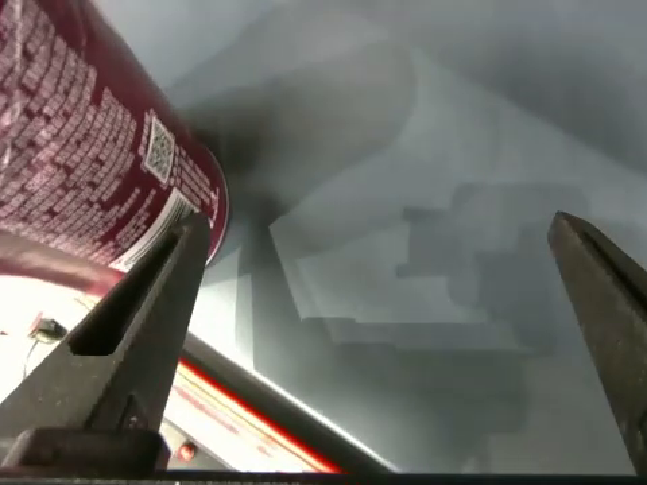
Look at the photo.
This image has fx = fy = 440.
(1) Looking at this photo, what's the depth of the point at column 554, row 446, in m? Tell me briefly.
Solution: The point at column 554, row 446 has a depth from the camera of 0.140 m.
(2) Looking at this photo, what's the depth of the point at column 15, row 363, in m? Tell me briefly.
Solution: The point at column 15, row 363 has a depth from the camera of 0.169 m.
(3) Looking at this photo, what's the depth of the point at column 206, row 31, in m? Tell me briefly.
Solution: The point at column 206, row 31 has a depth from the camera of 0.184 m.
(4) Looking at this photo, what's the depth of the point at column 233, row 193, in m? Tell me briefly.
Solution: The point at column 233, row 193 has a depth from the camera of 0.165 m.
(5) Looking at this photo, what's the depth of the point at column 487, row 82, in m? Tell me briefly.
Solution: The point at column 487, row 82 has a depth from the camera of 0.174 m.
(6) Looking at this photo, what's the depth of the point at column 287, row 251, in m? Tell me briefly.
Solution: The point at column 287, row 251 has a depth from the camera of 0.158 m.
